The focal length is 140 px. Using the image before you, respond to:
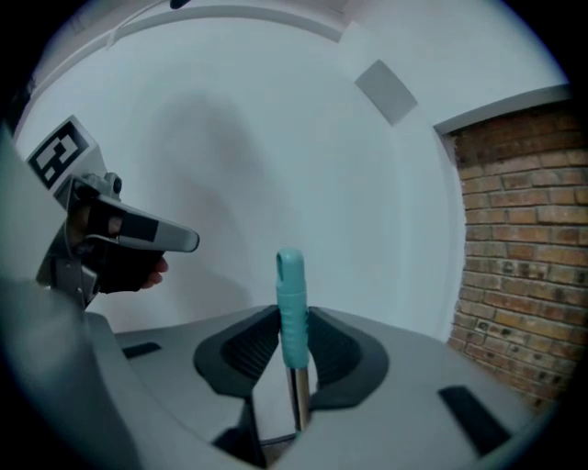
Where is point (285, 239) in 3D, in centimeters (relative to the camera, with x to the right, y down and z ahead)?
(-2.0, 0.8, 27.6)

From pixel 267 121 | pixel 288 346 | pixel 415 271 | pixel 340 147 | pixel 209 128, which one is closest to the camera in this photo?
pixel 288 346

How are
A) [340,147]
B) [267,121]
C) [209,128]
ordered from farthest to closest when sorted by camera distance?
[340,147], [267,121], [209,128]

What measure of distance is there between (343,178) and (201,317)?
442mm

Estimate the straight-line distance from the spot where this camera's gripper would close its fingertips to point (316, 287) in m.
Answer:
0.214

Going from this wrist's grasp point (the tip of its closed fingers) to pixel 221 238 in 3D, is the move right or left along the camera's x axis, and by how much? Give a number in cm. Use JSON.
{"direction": "left", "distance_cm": 12.6}

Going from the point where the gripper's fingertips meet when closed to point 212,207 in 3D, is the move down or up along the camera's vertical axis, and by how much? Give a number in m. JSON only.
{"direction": "up", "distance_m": 0.104}

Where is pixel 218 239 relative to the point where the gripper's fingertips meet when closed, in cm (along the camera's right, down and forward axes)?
(-13.3, -4.6, 12.7)

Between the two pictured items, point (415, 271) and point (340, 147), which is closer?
point (340, 147)

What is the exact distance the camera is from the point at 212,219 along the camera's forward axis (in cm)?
22.9

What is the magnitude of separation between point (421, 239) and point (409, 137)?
0.361 m

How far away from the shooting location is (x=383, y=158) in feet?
1.245

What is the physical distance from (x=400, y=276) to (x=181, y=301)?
0.633 m

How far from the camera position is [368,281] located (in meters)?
0.362

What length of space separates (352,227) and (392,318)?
421 mm

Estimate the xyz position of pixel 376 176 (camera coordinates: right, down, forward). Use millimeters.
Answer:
(244, -177, 365)

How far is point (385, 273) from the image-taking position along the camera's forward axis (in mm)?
388

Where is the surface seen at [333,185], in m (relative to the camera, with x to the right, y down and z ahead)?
(0.092, -0.117, 0.312)

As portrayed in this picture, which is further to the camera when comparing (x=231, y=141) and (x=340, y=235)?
(x=340, y=235)

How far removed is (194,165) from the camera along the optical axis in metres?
0.211

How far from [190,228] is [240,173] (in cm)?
13.6

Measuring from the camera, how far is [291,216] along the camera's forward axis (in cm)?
27.9

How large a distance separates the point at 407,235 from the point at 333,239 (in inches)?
12.21

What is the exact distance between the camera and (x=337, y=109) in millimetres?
316

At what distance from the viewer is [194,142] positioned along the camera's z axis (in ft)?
0.677

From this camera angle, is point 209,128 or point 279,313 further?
point 209,128

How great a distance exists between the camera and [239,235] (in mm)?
246
